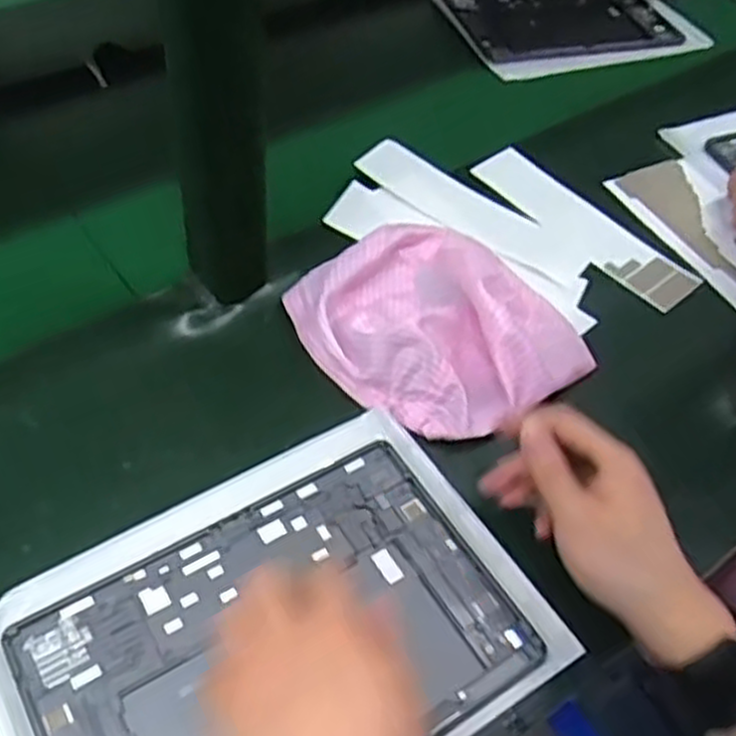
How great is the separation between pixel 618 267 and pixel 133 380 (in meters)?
0.412

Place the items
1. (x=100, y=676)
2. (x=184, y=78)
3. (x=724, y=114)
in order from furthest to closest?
1. (x=724, y=114)
2. (x=184, y=78)
3. (x=100, y=676)

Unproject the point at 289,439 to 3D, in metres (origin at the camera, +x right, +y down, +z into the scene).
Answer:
(-0.053, 0.048, 0.537)

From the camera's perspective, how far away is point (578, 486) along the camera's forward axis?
42.9cm

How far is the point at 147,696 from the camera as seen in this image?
41.8 centimetres

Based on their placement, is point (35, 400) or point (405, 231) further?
point (405, 231)

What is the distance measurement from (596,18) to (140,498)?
33.53 inches

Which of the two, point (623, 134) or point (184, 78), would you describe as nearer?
point (184, 78)

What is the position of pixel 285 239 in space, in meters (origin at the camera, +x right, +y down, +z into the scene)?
(-0.068, -0.107, 0.647)

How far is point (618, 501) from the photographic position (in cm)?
42.3

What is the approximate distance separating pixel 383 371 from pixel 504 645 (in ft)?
0.637

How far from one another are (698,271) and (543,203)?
145mm

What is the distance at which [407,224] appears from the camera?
0.655m

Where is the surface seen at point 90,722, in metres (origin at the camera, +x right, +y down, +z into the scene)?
(-0.143, 0.183, 0.405)

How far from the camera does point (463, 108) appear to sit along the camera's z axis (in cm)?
87.6

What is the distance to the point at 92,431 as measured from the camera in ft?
1.673

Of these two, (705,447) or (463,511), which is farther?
(705,447)

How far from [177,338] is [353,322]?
129 millimetres

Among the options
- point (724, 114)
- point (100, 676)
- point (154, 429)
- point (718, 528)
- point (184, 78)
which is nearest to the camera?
point (100, 676)

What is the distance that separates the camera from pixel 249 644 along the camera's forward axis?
1.132ft

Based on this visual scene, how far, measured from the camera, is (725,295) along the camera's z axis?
2.206ft

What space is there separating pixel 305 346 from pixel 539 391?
0.168 m

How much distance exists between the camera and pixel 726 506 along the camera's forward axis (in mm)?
599
